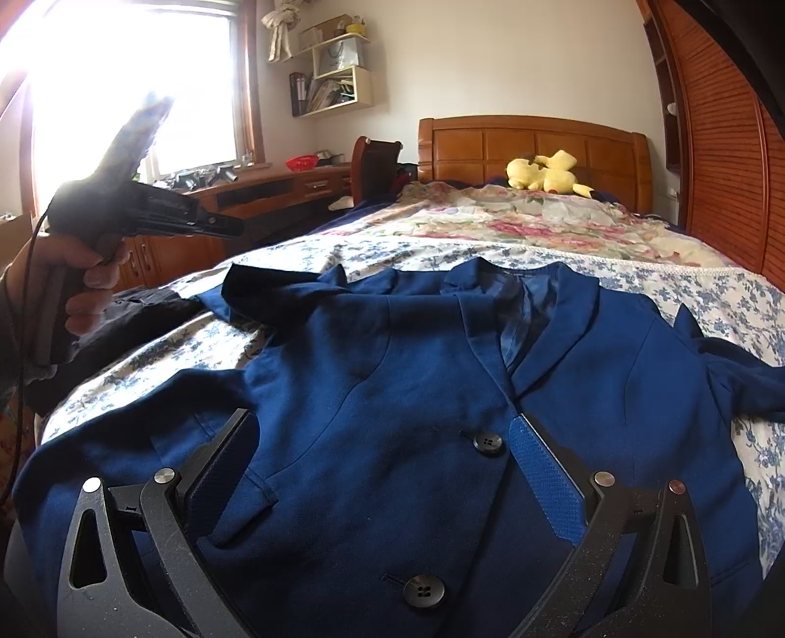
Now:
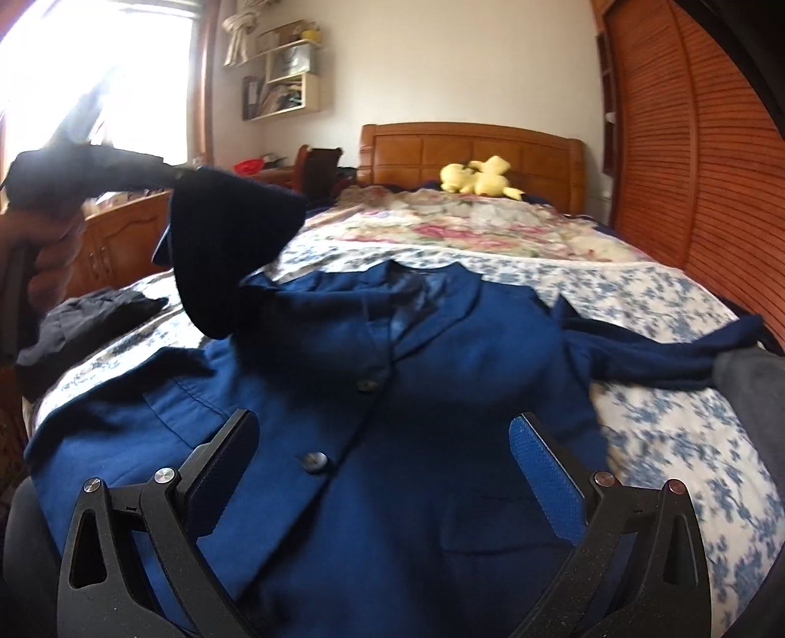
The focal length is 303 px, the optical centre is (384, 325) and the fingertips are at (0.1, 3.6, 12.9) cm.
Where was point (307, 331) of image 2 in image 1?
[386, 347]
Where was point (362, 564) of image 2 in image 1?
out of view
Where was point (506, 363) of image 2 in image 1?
[649, 398]
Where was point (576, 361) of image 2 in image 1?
[718, 394]
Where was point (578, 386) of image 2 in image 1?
[724, 428]
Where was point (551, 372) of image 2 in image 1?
[701, 410]
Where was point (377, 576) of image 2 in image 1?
out of view
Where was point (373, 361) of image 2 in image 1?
[490, 399]
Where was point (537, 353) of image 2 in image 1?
[683, 384]
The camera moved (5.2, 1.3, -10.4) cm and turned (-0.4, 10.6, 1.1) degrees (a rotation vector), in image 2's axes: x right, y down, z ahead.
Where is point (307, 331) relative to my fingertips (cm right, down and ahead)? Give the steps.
In image 1: (386, 347)
Lens distortion: too large to triangulate
Estimated depth ≈ 37.3 cm
Right of the camera ≈ -9.8 cm
Down from the camera ≈ 0.7 cm
From the fingertips = (right, down, depth) − fingertips = (-9.8, 0.7, 37.3) − (0.1, 3.6, 12.9) = (-9.9, -2.9, 24.4) cm
Between the fingers? no
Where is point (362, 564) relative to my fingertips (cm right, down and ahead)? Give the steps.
In image 1: out of view, so can't triangulate
Estimated depth ≈ 12.8 cm
Right of the camera ≈ -1.2 cm
Down from the camera ≈ 13.2 cm
From the fingertips = (right, down, depth) − fingertips = (-1.2, 13.2, 12.8) − (0.1, 3.6, 12.9) = (-1.3, 9.6, -0.1) cm
Between the fingers? no
